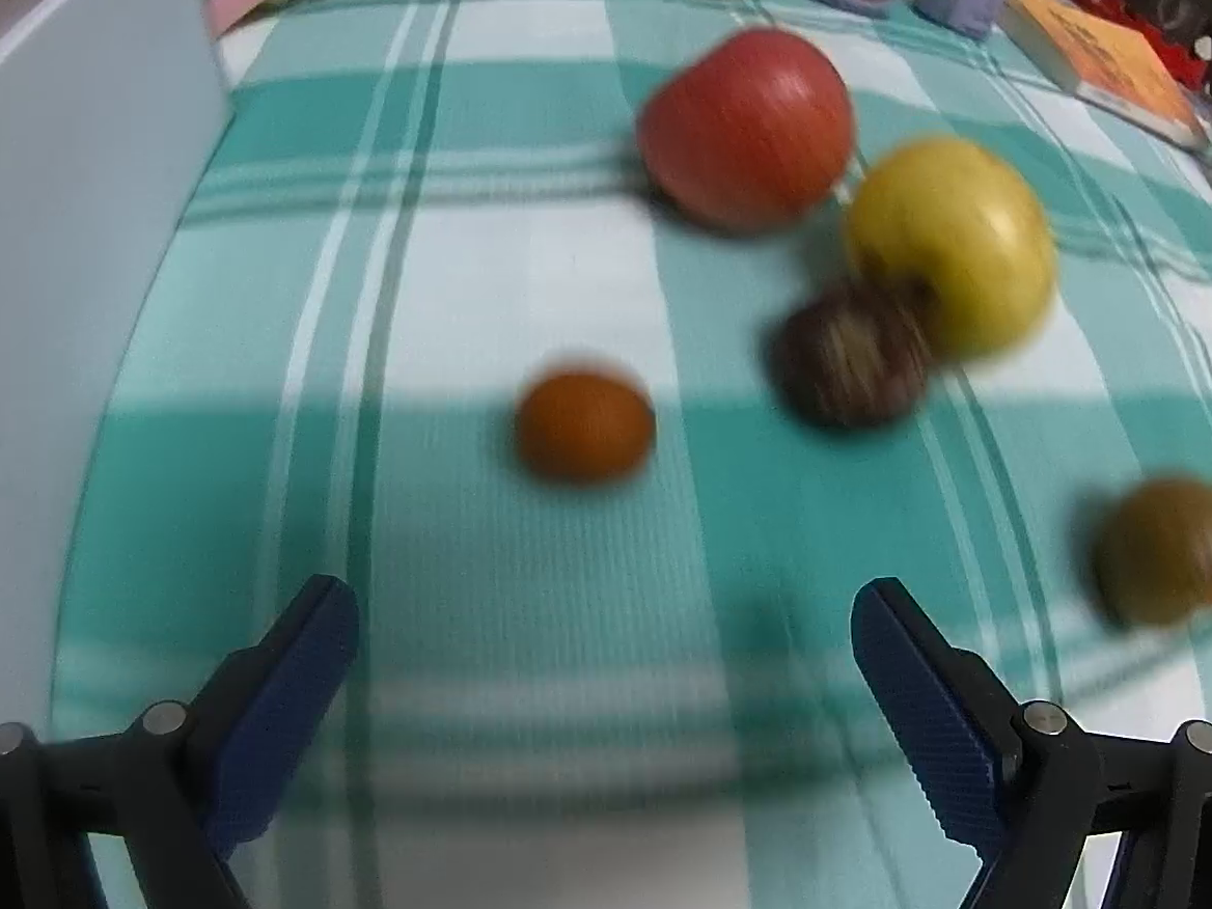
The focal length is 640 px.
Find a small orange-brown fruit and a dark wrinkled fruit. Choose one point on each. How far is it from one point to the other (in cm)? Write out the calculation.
Small orange-brown fruit: at (584, 427), depth ≈ 13.1 cm
Dark wrinkled fruit: at (849, 364), depth ≈ 15.2 cm
Offset in the image plane ≈ 6.7 cm
Depth offset = 15.2 - 13.1 = 2.1 cm
Distance = sqrt(offset in the image plane^2 + depth offset^2) = sqrt(6.7^2 + 2.1^2) = 7.0 cm
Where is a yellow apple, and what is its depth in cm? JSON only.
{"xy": [956, 245], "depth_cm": 14.1}
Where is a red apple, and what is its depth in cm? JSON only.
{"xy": [748, 131], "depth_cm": 16.1}
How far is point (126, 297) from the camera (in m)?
0.157
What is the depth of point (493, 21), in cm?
27.4
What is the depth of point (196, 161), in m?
0.196
